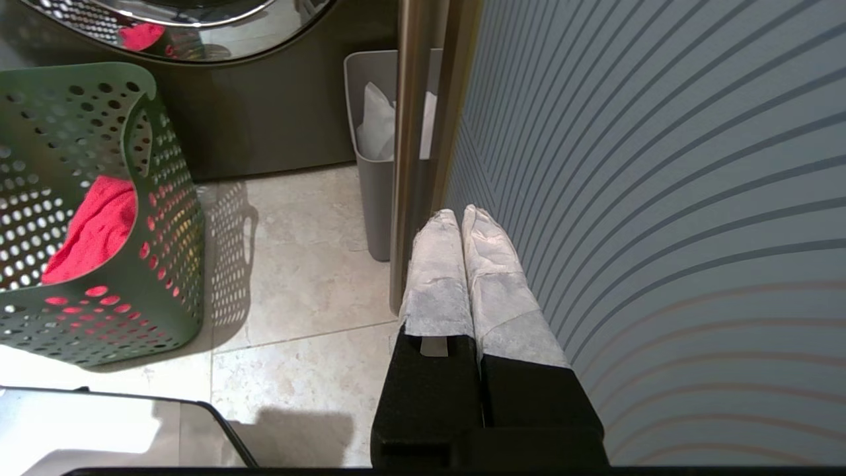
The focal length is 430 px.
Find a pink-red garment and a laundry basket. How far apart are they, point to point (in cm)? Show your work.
Pink-red garment: pixel (101, 222), depth ≈ 65.2 cm
Laundry basket: pixel (86, 127), depth ≈ 70.3 cm
Gap in the image plane ≈ 17.1 cm
Depth gap = 70.3 − 65.2 = 5.1 cm
Total distance = √(gap in the image plane² + depth gap²) = √(17.1² + 5.1²) = 17.8 cm
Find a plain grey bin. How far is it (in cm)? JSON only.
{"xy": [371, 65], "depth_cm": 72.8}
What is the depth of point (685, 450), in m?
0.209
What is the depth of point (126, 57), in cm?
65.6
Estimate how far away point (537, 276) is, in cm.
32.9
